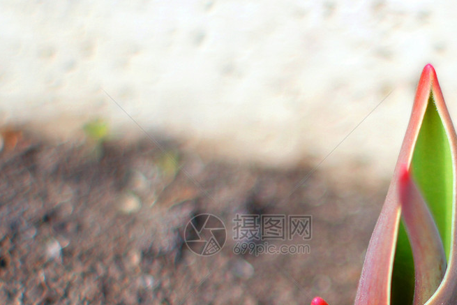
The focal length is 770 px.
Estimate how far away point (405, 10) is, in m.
0.23
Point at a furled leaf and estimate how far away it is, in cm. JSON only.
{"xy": [453, 236], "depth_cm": 15.9}
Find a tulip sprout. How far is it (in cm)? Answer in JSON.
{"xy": [394, 291], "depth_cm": 17.5}
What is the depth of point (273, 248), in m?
0.25
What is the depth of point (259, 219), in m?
0.26
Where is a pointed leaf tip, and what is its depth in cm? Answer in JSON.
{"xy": [421, 239], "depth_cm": 15.8}
